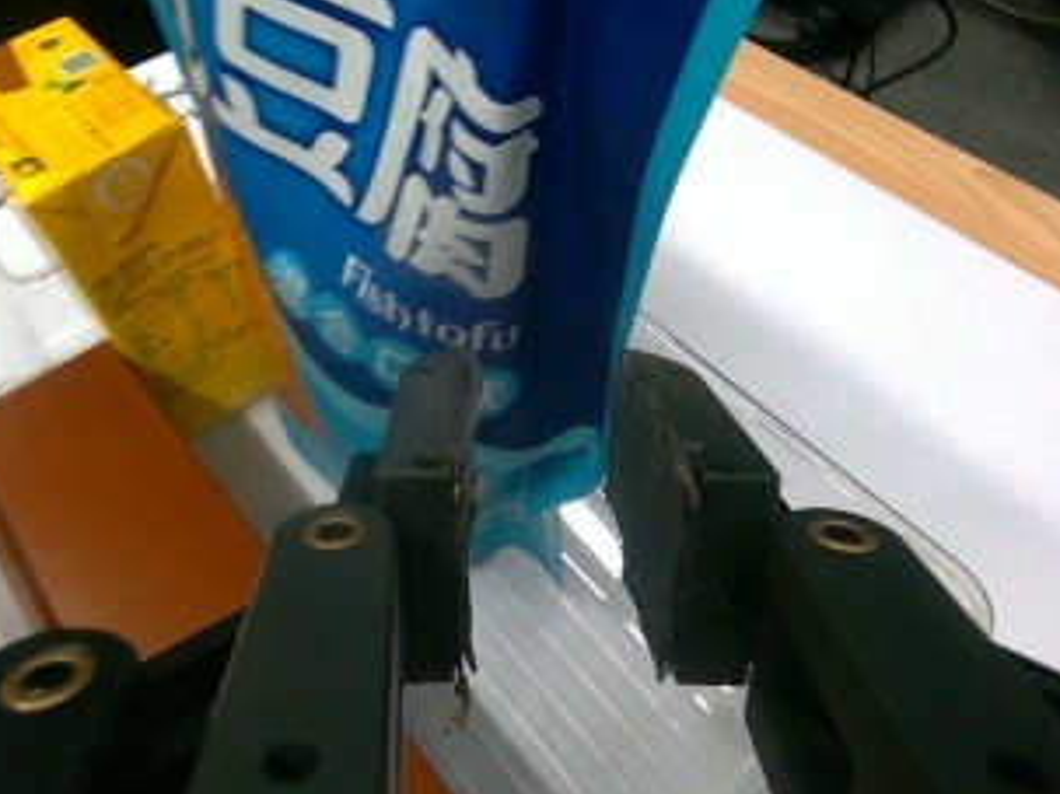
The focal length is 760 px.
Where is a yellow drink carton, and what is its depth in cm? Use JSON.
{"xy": [78, 138], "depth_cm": 17.4}
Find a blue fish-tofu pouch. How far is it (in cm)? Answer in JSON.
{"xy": [456, 106], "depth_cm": 10.2}
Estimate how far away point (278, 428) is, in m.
0.258
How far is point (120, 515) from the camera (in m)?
0.176
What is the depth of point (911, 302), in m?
0.285
